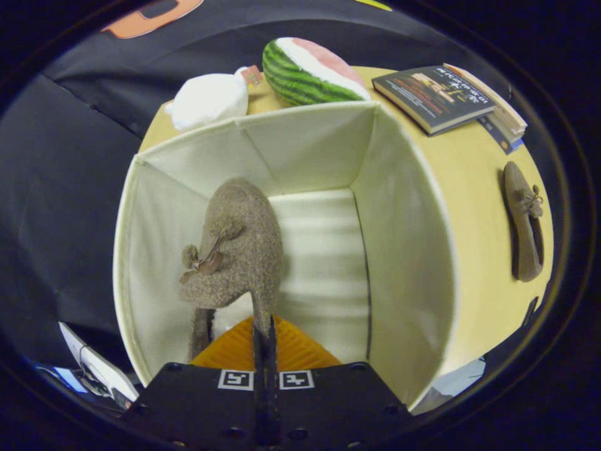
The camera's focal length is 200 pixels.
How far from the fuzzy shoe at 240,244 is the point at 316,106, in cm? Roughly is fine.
11 centimetres.
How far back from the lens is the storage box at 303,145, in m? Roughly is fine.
0.14 metres.
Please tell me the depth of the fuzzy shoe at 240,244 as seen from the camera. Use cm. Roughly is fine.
13 centimetres.
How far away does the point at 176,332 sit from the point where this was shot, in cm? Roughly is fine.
13 centimetres.
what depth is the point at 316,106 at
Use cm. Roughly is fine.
10 centimetres.
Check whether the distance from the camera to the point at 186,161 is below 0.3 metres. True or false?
True.
